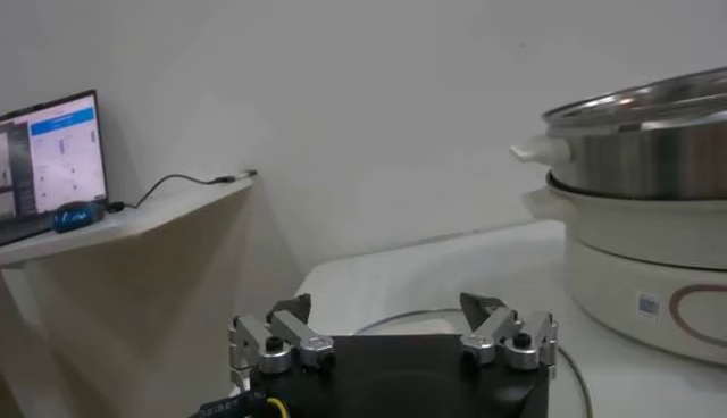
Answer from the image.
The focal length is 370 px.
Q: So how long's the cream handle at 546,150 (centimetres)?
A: Around 5.8cm.
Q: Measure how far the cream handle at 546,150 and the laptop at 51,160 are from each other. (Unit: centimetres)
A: Around 93.0cm.
